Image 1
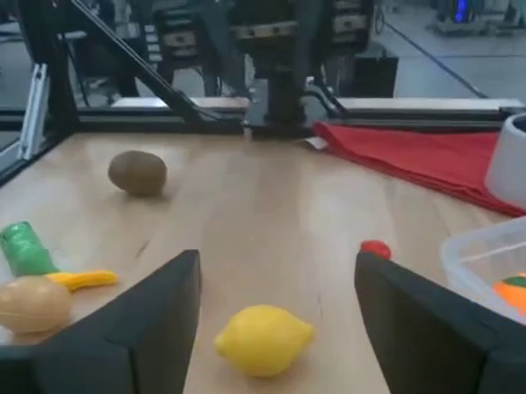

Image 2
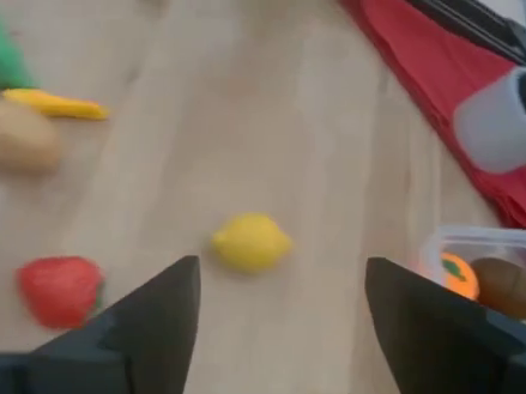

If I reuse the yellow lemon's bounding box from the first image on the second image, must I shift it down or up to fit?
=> up
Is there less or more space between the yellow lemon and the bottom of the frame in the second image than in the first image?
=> more
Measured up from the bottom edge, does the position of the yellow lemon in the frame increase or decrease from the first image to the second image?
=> increase
